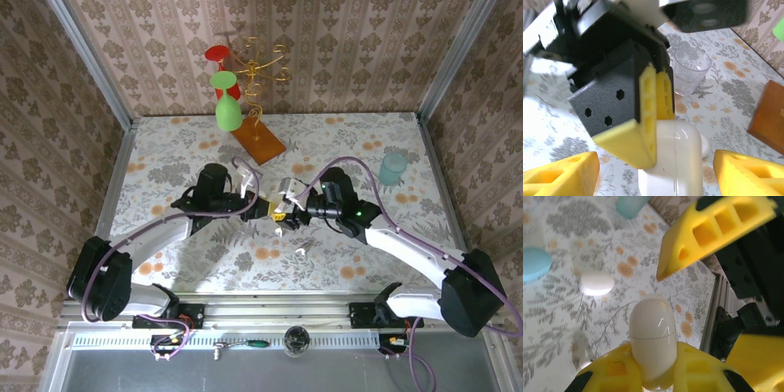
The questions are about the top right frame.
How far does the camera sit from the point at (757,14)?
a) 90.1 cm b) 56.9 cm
b

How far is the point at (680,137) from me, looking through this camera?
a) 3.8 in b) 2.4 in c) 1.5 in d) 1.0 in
a

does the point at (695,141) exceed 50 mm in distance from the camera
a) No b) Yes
b

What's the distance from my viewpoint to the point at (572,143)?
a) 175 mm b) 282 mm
b

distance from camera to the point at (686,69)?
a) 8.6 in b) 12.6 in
b

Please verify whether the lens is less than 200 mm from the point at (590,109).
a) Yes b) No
a

